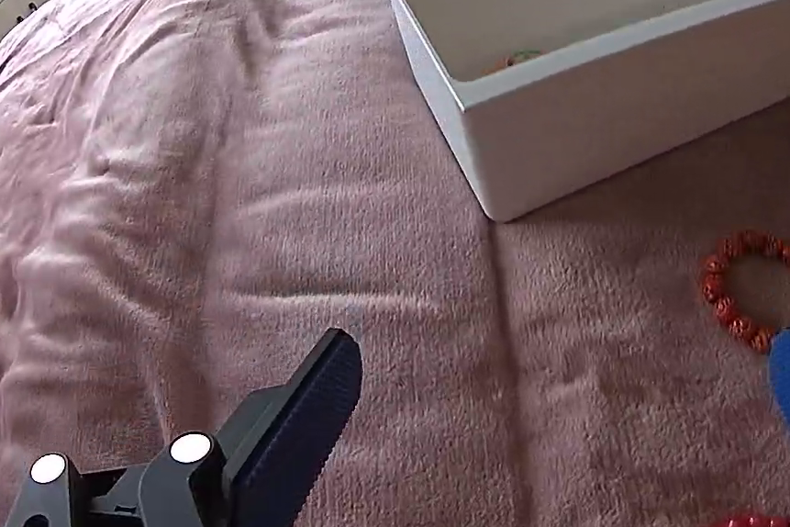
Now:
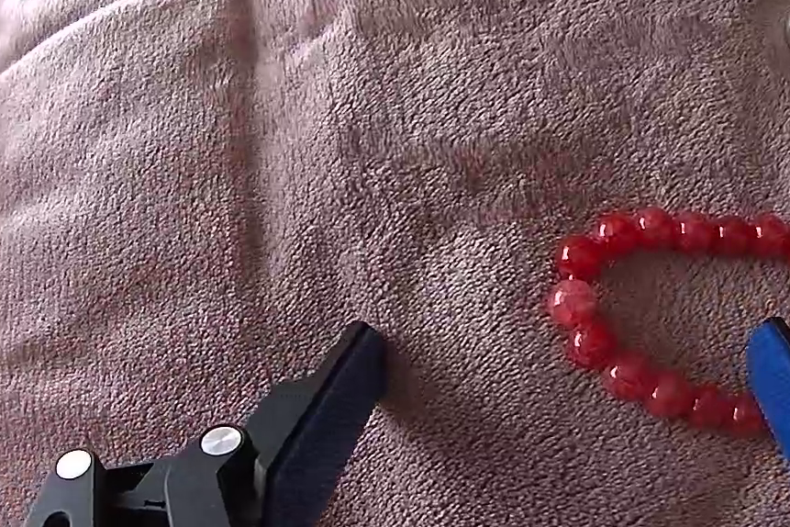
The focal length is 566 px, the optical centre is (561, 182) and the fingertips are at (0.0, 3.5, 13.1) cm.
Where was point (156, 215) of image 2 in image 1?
[457, 481]
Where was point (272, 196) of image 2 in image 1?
[539, 481]
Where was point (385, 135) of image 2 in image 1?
[619, 460]
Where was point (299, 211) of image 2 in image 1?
[560, 495]
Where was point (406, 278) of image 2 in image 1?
out of view
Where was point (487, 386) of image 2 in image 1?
out of view
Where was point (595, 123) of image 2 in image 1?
[733, 463]
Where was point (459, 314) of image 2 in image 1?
out of view
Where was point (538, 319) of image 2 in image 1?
out of view
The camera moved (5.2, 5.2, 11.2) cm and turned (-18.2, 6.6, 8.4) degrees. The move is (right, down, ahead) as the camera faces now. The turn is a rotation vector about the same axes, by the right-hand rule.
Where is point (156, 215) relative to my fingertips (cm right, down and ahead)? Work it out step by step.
Same point in image 1: (457, 481)
Lens distortion: too large to triangulate
Estimated depth ≈ 12.3 cm
Right of the camera ≈ -10.9 cm
Down from the camera ≈ 0.9 cm
From the fingertips = (right, down, depth) − fingertips = (-10.9, 0.9, 12.3) − (0.0, 3.5, 13.1) = (-10.9, -2.6, -0.8) cm
Would the fingertips close on that exact spot? no
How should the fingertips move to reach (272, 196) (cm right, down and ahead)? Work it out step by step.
Same point in image 1: (539, 481)
Lens distortion: too large to triangulate
Estimated depth ≈ 12.8 cm
Right of the camera ≈ -7.2 cm
Down from the camera ≈ 0.4 cm
From the fingertips = (right, down, depth) − fingertips = (-7.2, 0.4, 12.8) − (0.0, 3.5, 13.1) = (-7.2, -3.1, -0.3) cm
Would the fingertips close on that exact spot? no
